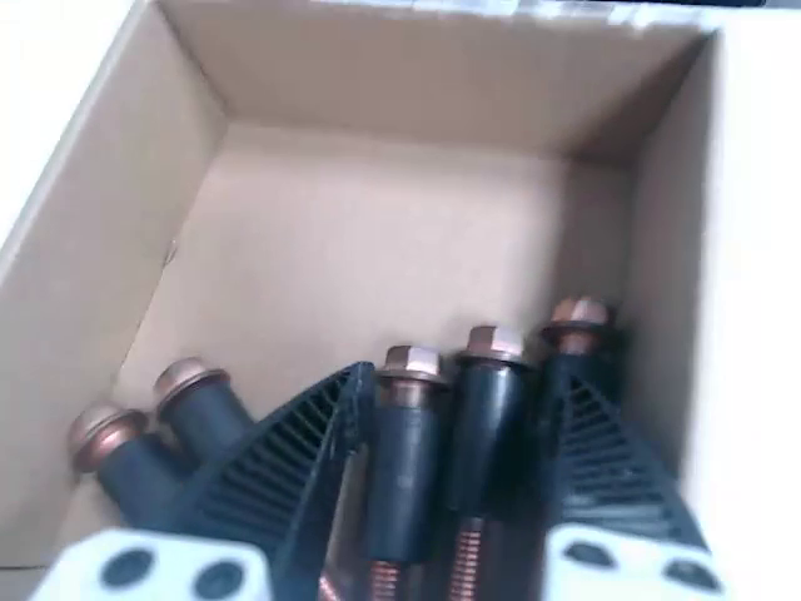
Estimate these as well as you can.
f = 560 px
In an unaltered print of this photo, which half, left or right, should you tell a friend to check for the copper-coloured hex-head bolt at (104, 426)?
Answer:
left
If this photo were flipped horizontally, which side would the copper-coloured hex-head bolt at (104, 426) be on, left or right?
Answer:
right
